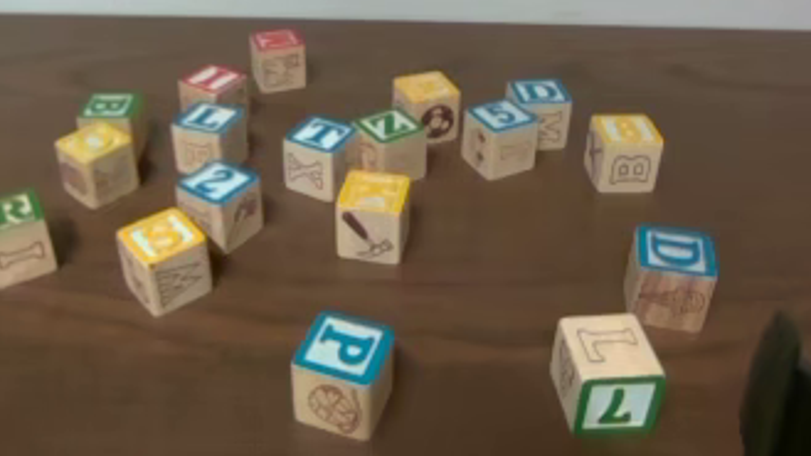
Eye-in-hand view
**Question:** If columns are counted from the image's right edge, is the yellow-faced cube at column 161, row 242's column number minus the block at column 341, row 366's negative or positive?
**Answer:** positive

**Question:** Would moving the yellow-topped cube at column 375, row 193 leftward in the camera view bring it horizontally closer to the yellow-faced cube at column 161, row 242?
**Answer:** yes

